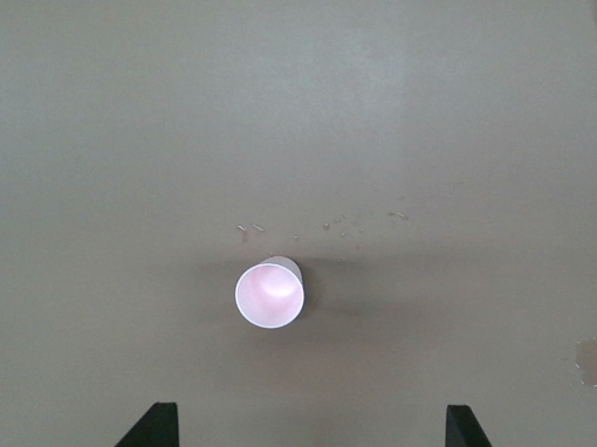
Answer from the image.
The cup seen at [270, 297] is located 420 mm from the end effector's fingertips.
